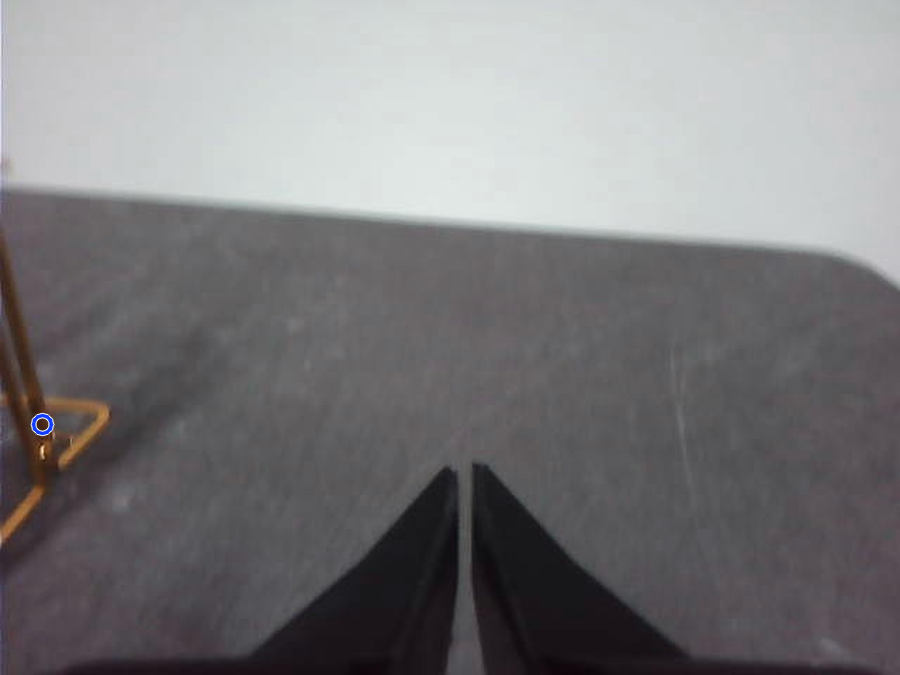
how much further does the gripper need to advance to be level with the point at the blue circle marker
About 8.8 in.
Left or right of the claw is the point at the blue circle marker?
Left.
